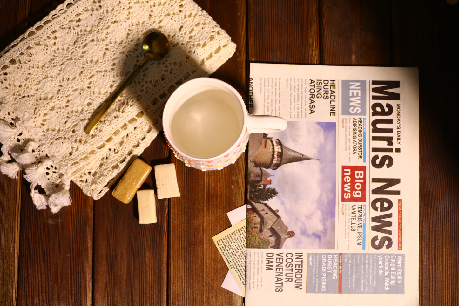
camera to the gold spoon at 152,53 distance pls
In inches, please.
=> 13.3 in from the camera.
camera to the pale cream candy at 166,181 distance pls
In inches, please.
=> 13.6 in from the camera.
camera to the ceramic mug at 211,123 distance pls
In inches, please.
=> 13.0 in from the camera.
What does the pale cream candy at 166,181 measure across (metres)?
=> That'd be about 0.022 m.
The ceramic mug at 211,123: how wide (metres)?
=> Something like 0.091 m.
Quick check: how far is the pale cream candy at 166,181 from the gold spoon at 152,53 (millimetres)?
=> 136 mm
